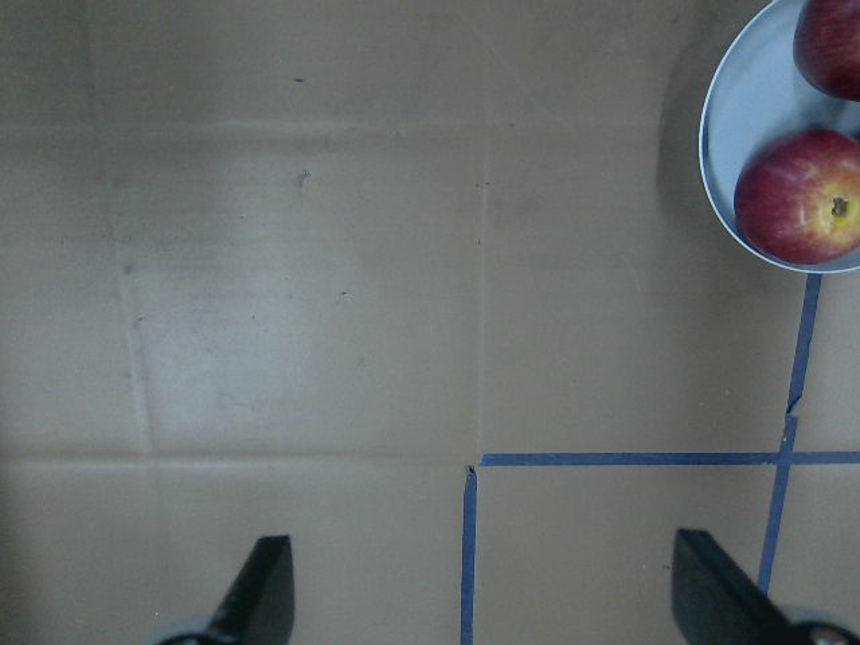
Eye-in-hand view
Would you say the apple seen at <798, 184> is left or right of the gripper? Right.
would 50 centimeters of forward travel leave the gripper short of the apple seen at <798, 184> No.
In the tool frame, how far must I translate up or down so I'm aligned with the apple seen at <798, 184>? Up 11.8 centimeters.
